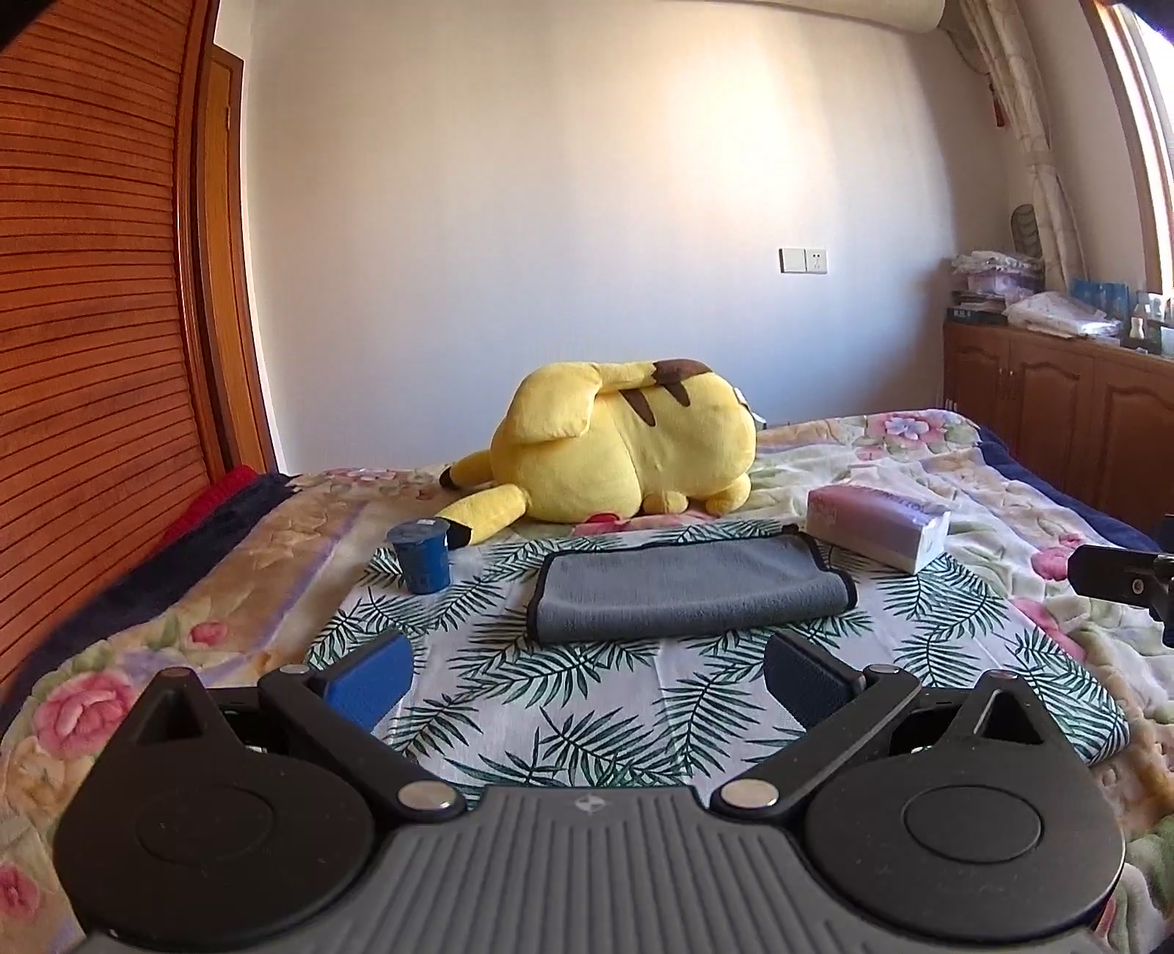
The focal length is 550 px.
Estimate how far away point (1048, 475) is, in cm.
117.5
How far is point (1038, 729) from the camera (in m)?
0.063
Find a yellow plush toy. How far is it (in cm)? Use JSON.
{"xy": [585, 442], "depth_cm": 71.5}
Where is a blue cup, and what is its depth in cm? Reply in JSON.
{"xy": [417, 541], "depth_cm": 52.6}
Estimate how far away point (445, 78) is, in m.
1.328
